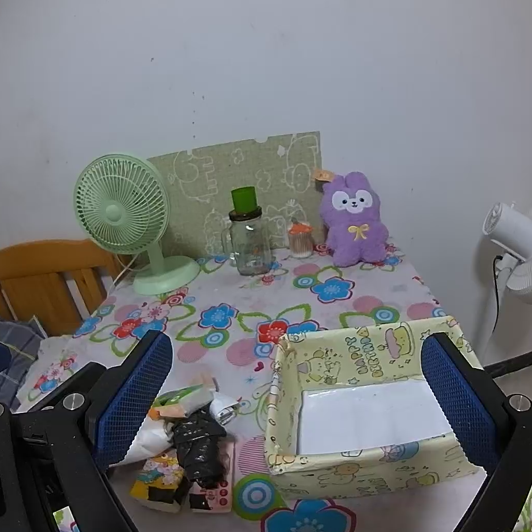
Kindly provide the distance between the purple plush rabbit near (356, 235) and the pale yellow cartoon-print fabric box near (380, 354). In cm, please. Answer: About 36.4 cm
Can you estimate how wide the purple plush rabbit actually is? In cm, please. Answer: About 12.0 cm
